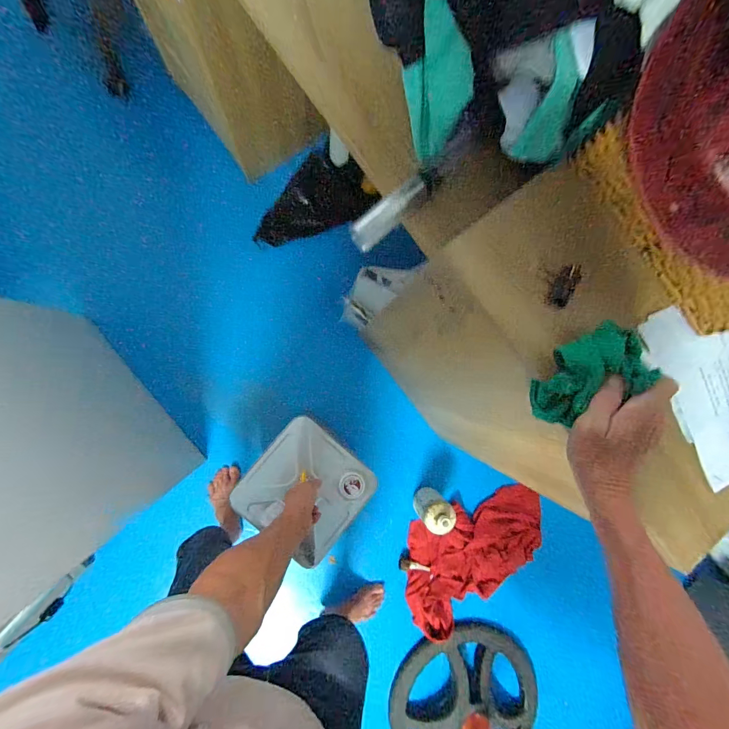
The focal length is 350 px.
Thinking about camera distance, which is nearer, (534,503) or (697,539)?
(697,539)

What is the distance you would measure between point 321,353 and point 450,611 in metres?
0.974

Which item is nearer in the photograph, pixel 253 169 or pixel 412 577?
pixel 253 169

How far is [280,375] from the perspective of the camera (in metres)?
1.211

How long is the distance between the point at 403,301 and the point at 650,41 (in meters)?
0.820

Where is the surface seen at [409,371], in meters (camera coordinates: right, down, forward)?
(0.150, 0.023, 1.157)

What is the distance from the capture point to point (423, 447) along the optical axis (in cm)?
122.2

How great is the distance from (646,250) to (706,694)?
0.385 m

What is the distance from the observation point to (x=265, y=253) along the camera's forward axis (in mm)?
1156

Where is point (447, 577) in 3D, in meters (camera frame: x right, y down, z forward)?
(0.279, 0.717, 1.165)

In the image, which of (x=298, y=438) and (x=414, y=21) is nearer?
(x=414, y=21)

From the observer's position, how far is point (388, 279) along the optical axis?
1074 millimetres

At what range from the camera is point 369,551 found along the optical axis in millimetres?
1183

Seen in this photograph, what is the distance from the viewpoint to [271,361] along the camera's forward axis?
47.02 inches

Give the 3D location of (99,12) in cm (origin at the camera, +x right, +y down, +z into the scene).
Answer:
(-64.0, -85.0, 83.5)

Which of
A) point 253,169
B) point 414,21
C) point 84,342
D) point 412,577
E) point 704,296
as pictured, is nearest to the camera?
point 414,21

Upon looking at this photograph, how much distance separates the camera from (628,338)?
329 millimetres

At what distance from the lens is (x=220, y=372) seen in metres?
1.112

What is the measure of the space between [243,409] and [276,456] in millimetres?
463

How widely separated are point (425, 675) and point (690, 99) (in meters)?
1.530

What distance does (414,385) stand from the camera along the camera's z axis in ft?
3.790

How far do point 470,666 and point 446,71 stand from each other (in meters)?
1.523

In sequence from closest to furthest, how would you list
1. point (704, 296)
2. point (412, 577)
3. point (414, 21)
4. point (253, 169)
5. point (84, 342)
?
1. point (414, 21)
2. point (704, 296)
3. point (84, 342)
4. point (253, 169)
5. point (412, 577)
